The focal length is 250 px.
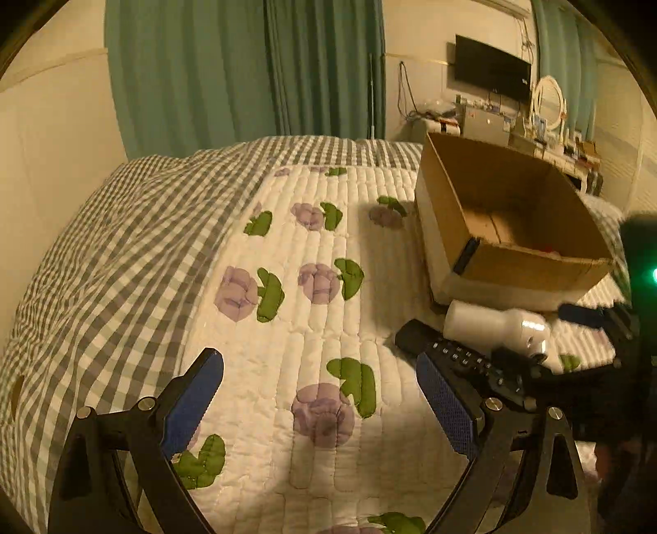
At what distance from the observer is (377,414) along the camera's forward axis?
152 millimetres

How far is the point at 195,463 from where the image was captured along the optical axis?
99 millimetres

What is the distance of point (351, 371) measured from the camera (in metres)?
0.177

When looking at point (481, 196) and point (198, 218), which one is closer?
point (198, 218)

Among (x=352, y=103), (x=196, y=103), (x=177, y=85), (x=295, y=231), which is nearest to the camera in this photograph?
(x=295, y=231)

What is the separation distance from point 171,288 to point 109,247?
15.0cm

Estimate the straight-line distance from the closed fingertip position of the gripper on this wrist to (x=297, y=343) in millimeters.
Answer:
63

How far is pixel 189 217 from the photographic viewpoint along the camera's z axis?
0.904 feet

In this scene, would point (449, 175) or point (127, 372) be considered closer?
point (127, 372)

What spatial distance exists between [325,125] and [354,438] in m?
2.273

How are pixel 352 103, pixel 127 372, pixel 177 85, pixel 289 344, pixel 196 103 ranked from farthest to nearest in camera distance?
pixel 352 103
pixel 196 103
pixel 177 85
pixel 289 344
pixel 127 372

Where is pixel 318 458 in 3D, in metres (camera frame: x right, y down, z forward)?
(0.000, 0.116, 0.136)

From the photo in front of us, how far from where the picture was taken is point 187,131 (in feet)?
3.023

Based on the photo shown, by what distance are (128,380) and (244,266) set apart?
130 millimetres

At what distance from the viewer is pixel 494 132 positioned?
4.113ft

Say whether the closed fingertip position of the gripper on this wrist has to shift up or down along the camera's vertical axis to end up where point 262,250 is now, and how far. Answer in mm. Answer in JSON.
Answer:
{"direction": "up", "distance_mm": 63}

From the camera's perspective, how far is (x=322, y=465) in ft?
0.437

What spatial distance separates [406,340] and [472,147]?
0.259 m

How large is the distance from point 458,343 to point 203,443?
0.190m

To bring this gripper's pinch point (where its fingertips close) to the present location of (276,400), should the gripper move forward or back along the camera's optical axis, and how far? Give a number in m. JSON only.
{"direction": "forward", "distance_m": 0.028}

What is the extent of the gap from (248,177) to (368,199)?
0.608 ft

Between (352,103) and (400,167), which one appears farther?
(352,103)

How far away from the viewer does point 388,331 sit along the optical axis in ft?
0.682

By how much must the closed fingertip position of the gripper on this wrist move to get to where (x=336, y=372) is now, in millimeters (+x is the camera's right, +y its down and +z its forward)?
(13, 31, 44)

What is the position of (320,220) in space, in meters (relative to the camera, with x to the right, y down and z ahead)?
(0.002, -0.072, 0.294)

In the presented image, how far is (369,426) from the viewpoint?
147 mm

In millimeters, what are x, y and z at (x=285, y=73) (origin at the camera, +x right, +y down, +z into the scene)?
(-271, -1734, 1578)
